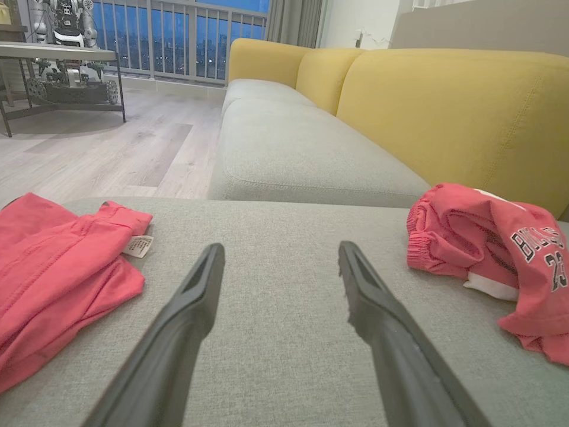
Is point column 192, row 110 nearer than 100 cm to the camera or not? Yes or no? no
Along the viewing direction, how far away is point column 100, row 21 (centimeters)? 318.7 cm
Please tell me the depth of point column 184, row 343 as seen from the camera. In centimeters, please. 6.8 cm
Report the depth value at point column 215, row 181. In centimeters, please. 69.1 cm
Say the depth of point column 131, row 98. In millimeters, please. 2858 mm
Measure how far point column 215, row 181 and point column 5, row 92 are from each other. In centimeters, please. 265.9 cm
